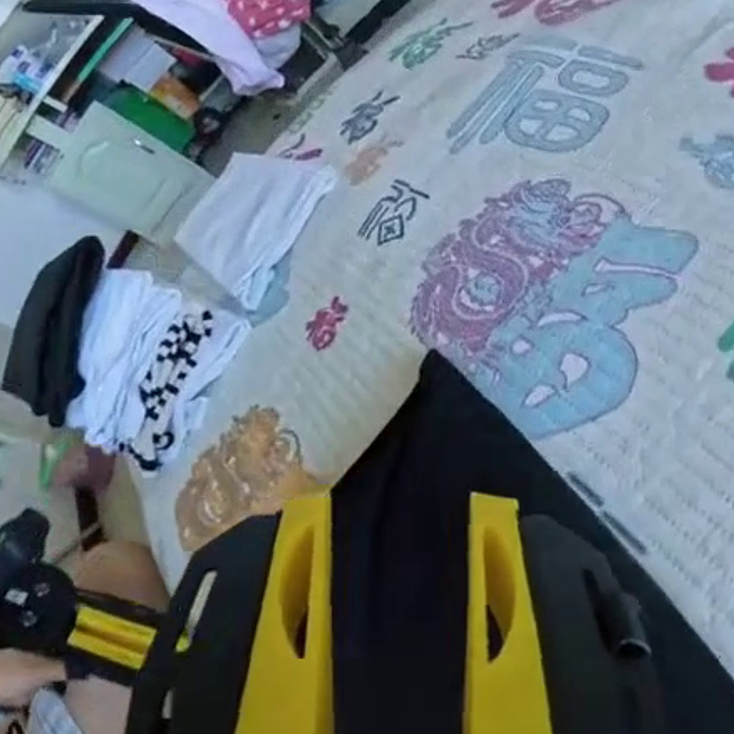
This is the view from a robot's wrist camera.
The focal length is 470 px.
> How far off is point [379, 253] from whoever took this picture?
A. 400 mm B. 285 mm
A
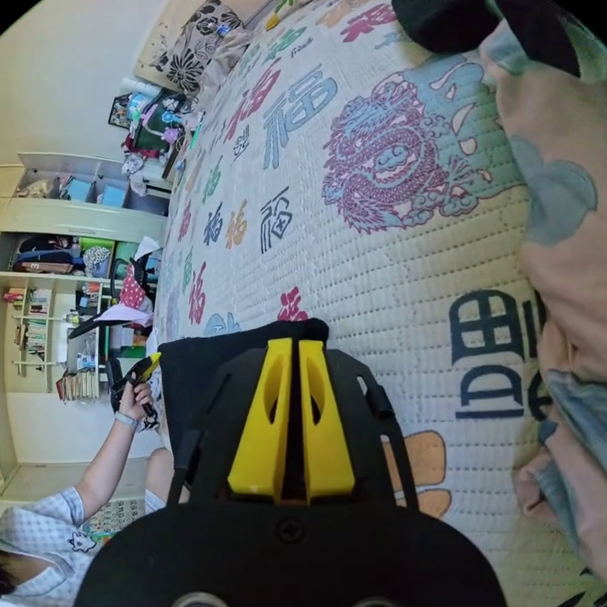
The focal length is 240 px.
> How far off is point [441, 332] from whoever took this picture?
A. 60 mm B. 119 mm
B
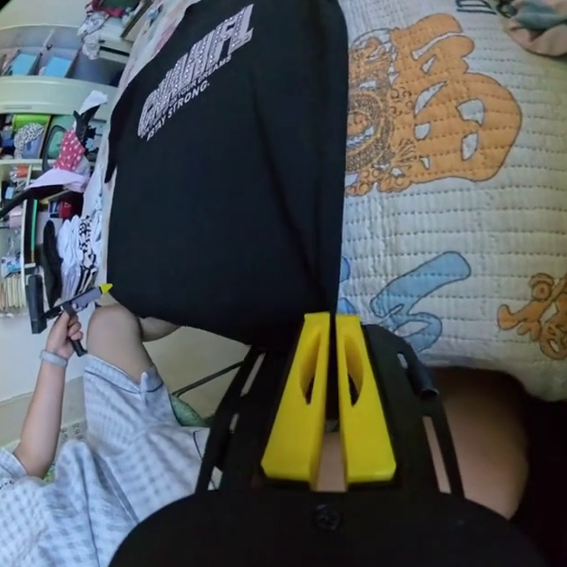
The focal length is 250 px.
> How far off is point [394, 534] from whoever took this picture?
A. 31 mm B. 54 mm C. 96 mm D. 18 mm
A
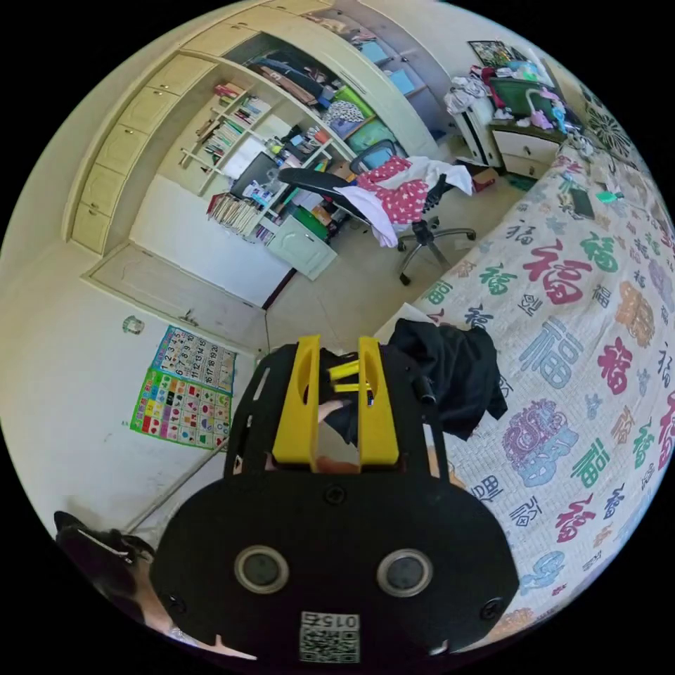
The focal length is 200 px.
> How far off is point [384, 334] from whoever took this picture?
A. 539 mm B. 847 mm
A
